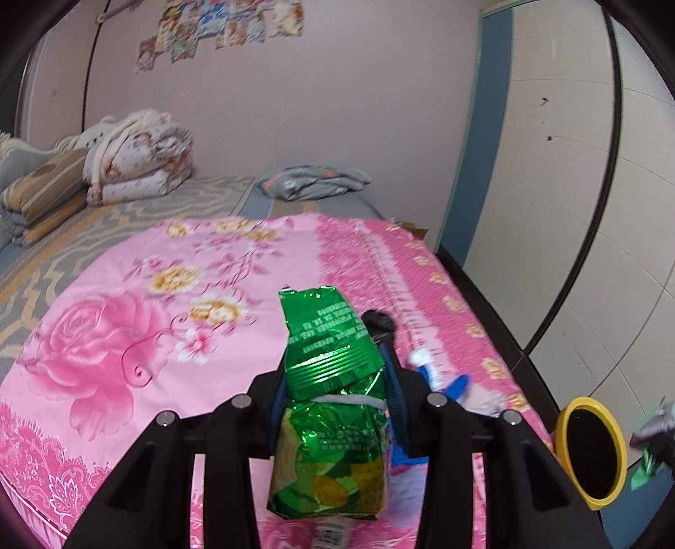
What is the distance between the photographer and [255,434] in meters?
0.068

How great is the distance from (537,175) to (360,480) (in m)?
1.344

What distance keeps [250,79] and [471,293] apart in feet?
6.297

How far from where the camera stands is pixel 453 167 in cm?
154.8

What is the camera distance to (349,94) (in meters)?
1.269

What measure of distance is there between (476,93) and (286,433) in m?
1.996

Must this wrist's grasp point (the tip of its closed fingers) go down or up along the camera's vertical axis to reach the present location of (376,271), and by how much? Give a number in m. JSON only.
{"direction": "up", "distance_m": 0.069}

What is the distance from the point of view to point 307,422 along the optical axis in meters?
0.079

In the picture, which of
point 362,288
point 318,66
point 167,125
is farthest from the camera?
point 318,66

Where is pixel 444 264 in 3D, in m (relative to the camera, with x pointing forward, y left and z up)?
(1.792, -0.790, 0.169)

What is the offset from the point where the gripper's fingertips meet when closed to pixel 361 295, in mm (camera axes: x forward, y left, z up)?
(344, -45, 20)

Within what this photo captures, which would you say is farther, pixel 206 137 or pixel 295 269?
pixel 206 137

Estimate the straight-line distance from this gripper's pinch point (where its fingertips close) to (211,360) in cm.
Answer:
25.6

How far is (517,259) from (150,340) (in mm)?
1393

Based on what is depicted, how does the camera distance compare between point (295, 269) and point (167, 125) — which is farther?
point (167, 125)

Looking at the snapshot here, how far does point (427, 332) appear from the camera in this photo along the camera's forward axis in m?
0.407

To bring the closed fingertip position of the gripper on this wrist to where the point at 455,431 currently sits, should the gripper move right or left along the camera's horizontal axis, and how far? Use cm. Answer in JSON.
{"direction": "right", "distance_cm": 3.5}

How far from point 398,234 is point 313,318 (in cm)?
73.6

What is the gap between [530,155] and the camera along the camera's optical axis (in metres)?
0.870

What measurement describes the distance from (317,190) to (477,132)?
115.4 centimetres

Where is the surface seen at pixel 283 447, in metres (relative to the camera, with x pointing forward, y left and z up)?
(0.076, 0.019, -0.055)

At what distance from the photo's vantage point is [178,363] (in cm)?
29.6

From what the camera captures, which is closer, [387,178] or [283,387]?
[283,387]

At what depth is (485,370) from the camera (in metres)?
0.354

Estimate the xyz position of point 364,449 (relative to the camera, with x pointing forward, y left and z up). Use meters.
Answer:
(0.076, -0.009, -0.055)

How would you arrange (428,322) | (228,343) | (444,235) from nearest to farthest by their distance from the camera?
(228,343), (428,322), (444,235)

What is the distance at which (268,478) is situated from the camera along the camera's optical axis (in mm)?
197
